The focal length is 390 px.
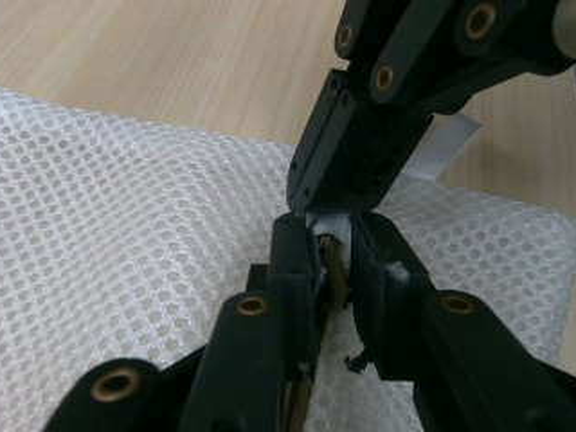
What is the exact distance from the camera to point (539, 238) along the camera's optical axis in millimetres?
105

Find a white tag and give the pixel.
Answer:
[443, 144]

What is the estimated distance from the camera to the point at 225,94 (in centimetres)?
14.7

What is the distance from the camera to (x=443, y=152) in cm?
11.8

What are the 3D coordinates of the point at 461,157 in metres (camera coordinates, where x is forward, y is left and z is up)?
(0.136, -0.061, 0.021)

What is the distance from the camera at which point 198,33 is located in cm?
16.2

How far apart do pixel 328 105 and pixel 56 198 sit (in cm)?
8.7

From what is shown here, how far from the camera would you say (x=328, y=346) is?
92 mm

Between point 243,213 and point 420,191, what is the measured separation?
53 mm

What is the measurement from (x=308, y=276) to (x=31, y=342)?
0.079m

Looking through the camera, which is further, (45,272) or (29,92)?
(29,92)

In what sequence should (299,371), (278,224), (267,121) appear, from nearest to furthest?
(299,371)
(278,224)
(267,121)

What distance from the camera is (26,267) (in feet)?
0.365

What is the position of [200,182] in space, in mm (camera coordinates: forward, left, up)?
(120, 26, 10)

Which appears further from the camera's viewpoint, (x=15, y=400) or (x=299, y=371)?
(x=15, y=400)

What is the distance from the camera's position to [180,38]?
0.525 ft

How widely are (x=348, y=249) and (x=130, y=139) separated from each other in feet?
0.264

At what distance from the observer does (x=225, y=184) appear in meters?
0.120
